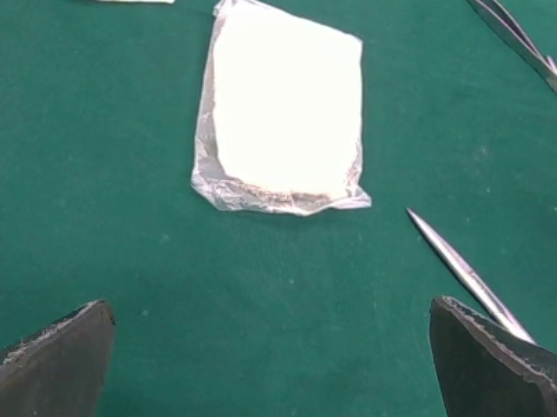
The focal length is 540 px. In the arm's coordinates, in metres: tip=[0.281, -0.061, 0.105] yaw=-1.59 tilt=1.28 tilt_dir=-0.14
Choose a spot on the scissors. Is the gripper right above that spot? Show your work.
Scissors: at (466, 274)
Where the gripper would land: (191, 358)
Gap right in the picture ~ 0.153 m
Gap up in the picture ~ 0.056 m
Picture right, in the arm's axes = (cos(yaw), sin(yaw)) = (cos(-1.59), sin(-1.59)) = (-0.019, -1.000)
Picture up, in the arm's axes = (-sin(yaw), cos(yaw)) = (1.000, -0.019)
Move = gap right * picture right + gap up * picture up = 0.153 * (-0.019, -1.000) + 0.056 * (1.000, -0.019) = (0.053, -0.154) m
New position = tip + move = (0.281, -0.061) + (0.053, -0.154) = (0.334, -0.215) m
Length of the move = sqrt(0.053**2 + (-0.154)**2) = 0.163 m
Lined up (within 0.02 m)? 0.163 >= 0.02, so no
